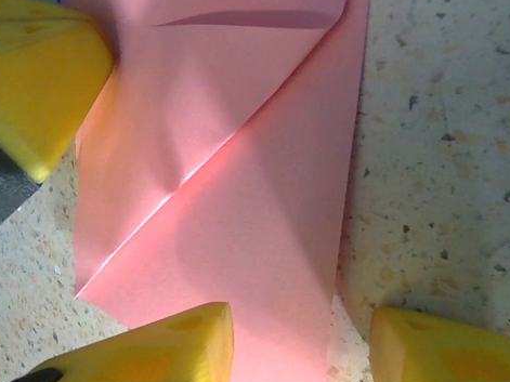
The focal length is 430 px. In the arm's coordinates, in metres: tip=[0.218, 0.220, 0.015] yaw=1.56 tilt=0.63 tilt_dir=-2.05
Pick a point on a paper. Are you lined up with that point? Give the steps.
Paper: at (232, 5)
Where the gripper would land if lowered straight down: (321, 308)
Gap right in the picture ≈ -0.021 m
Gap up in the picture ≈ 0.070 m
Picture right, in the arm's axes = (cos(yaw), sin(yaw)) = (cos(1.56), sin(1.56)) = (0.011, 1.000)
Picture up, in the arm's axes = (-sin(yaw), cos(yaw)) = (-1.000, 0.011)
Move = gap right × picture right + gap up × picture up = -0.021 × (0.011, 1.000) + 0.070 × (-1.000, 0.011) = (-0.070, -0.020) m
New position = tip + move = (0.218, 0.220) + (-0.070, -0.020) = (0.148, 0.200) m
Distance to move = √((-0.070)² + (-0.020)²) = 0.073 m
Lined up (within 0.02 m)? 0.073 ≥ 0.02, so no
